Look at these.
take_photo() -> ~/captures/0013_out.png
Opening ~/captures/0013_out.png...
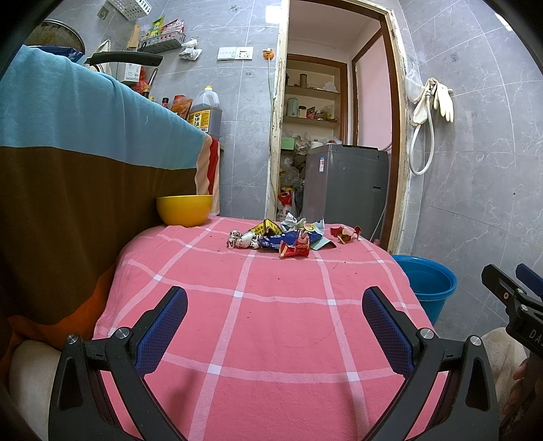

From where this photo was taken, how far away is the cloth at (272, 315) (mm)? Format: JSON {"value_mm": 194}
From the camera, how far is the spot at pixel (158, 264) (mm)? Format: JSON {"value_mm": 247}
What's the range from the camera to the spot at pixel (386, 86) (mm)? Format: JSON {"value_mm": 1173}
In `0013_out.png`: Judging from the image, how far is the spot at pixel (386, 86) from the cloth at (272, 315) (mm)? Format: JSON {"value_mm": 1800}
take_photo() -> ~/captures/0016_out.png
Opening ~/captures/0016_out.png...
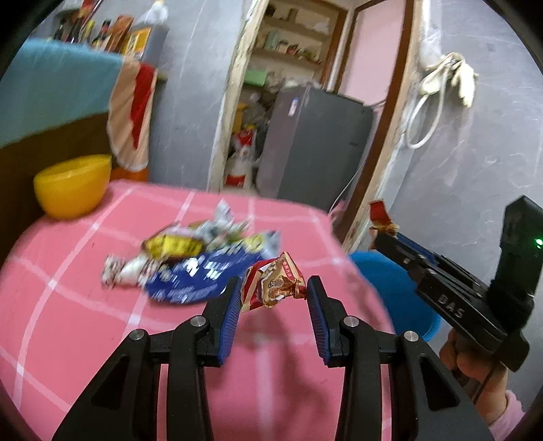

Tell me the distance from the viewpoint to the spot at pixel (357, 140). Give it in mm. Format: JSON {"value_mm": 1126}
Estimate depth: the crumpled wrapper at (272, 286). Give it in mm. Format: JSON {"value_mm": 120}
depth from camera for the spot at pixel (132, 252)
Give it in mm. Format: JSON {"value_mm": 196}
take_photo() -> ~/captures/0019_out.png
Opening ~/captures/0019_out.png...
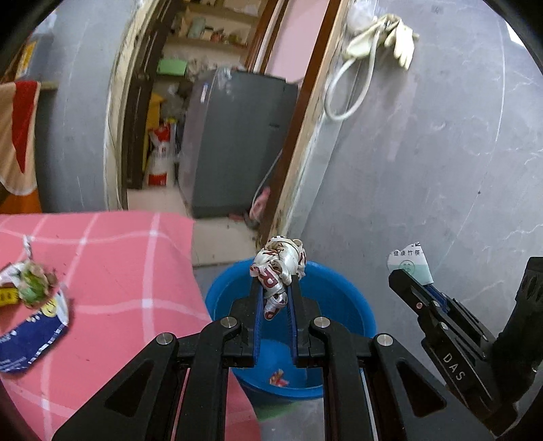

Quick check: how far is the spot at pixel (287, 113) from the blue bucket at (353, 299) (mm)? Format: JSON {"value_mm": 1054}
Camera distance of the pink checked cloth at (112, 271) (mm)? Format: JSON {"value_mm": 164}
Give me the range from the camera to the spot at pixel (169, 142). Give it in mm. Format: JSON {"value_mm": 1279}
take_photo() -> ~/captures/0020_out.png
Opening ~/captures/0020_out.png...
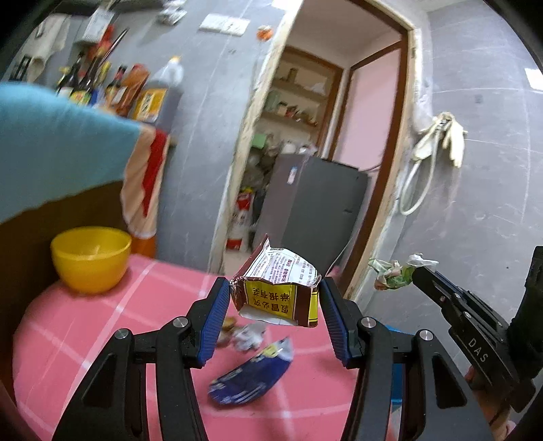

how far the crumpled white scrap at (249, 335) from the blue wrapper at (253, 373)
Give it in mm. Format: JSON {"value_mm": 54}
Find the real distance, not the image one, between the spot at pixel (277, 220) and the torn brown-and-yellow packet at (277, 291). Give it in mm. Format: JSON {"value_mm": 1200}
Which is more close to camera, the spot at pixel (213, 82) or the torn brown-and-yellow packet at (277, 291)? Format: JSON {"value": "torn brown-and-yellow packet at (277, 291)"}
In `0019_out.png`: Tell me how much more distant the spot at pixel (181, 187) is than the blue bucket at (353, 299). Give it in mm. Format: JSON {"value_mm": 987}
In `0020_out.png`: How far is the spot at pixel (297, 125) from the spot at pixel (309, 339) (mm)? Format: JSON {"value_mm": 2045}
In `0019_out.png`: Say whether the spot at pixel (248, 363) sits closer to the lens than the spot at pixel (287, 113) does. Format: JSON {"value": true}
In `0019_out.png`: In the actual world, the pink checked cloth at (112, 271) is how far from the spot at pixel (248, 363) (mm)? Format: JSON {"value_mm": 186}
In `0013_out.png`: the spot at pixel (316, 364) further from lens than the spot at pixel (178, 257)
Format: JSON {"value": false}
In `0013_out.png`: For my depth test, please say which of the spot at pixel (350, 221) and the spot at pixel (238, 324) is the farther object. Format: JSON {"value": "spot at pixel (350, 221)"}
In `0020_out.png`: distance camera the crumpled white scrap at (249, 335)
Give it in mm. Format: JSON {"value_mm": 239}
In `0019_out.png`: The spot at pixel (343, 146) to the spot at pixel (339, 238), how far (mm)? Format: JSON {"value_mm": 382}
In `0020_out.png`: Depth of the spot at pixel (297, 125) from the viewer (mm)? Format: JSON {"value_mm": 1916}
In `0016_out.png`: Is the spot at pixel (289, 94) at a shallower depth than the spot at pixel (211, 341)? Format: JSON {"value": false}
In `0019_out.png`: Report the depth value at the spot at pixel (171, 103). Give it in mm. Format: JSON {"value_mm": 1190}
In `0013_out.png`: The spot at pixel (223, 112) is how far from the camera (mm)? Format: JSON {"value_mm": 817}
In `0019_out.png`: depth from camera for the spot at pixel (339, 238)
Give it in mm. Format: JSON {"value_mm": 821}
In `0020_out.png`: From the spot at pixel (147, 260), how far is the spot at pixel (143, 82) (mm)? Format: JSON {"value_mm": 506}
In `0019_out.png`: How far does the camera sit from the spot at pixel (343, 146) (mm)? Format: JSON {"value_mm": 770}
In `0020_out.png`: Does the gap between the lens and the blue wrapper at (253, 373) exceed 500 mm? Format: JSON {"value": false}
